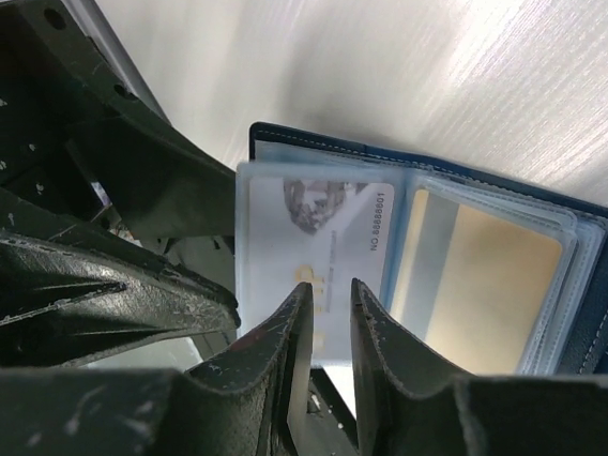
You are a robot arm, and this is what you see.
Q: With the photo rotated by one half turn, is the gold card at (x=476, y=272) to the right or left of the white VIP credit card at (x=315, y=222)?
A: Left
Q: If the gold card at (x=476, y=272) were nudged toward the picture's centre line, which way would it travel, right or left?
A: Left
